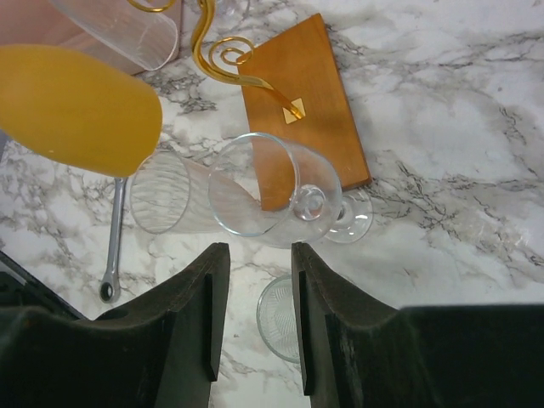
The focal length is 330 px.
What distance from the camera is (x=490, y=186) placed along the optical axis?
309 mm

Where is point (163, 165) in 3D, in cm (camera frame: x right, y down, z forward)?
(-7.5, -2.8, 22.7)

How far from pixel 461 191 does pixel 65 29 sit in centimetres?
50.9

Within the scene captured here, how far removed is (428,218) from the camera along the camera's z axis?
330 mm

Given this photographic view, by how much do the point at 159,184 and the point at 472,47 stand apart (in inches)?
12.88

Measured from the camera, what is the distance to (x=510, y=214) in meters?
0.299

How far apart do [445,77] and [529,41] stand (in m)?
0.074

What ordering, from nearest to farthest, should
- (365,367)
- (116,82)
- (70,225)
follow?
(365,367) → (116,82) → (70,225)

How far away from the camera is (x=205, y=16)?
0.228m

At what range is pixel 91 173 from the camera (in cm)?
57.9

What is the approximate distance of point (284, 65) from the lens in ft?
1.311

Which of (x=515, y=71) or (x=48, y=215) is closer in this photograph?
(x=515, y=71)

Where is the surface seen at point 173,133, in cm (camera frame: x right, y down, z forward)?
(-15.1, -10.8, 49.9)

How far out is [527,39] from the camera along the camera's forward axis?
0.309 meters

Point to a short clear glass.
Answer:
(280, 319)

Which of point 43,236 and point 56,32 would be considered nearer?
point 56,32

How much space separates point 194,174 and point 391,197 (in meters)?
0.220

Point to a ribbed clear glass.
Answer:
(166, 200)

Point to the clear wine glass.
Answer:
(272, 191)

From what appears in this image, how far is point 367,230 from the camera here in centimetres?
35.5
